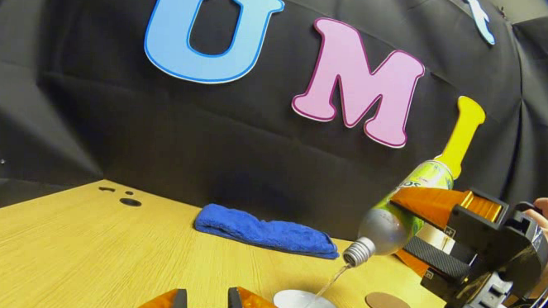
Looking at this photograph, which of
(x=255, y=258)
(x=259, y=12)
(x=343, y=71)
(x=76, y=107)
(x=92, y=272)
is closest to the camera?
(x=92, y=272)

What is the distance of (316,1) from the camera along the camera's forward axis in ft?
2.267

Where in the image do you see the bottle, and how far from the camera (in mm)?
(398, 221), 230 mm

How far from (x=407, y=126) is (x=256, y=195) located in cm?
53.7

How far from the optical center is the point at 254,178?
74.3cm

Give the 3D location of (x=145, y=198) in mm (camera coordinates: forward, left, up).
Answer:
(667, 349, -139)

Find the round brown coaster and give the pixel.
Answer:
[388,304]

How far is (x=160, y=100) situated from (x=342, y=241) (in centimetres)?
72.2

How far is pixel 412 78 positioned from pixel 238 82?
56.2 cm

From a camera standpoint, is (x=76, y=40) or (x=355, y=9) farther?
(x=355, y=9)

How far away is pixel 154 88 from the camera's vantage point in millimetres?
629

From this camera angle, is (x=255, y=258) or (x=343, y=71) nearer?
(x=255, y=258)

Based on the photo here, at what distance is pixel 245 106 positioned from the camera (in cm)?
69.8

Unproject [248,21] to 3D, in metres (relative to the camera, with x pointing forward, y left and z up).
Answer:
(0.651, 0.049, 0.415)

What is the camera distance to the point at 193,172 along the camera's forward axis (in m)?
0.719

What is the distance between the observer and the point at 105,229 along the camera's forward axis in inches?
14.96

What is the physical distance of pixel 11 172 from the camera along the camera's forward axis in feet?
1.465

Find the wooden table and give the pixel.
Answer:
[27, 263]

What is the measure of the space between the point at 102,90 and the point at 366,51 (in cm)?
76.9

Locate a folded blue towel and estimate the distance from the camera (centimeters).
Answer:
[263, 232], 62.7 centimeters

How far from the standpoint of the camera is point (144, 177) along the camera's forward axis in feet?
2.313
